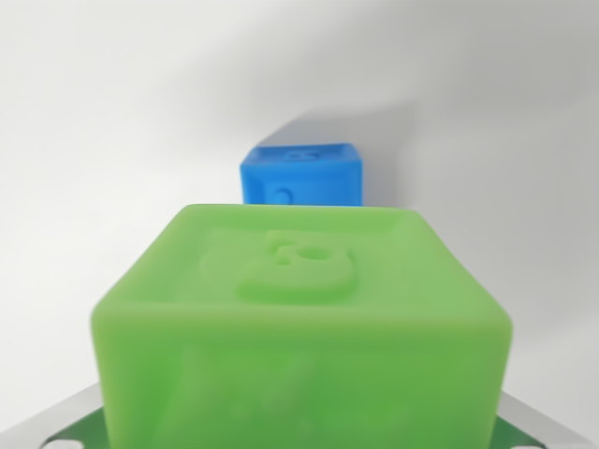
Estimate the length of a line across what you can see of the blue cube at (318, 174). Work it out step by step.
Real size ≈ 5.3 cm
Edges: (241, 174), (361, 174)
Size in the image = 361 − 241 = 120 px
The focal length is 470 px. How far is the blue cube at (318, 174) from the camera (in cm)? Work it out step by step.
Distance from the camera = focal length × real size ÷ size in the image = 470 × 5.3 ÷ 120 = 20.8 cm
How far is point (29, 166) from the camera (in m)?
0.258
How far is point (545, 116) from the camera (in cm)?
24.8
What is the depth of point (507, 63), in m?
0.241
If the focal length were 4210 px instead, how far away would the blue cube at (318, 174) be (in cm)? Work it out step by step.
Distance from the camera = focal length × real size ÷ size in the image = 4210 × 5.3 ÷ 120 = 185.9 cm
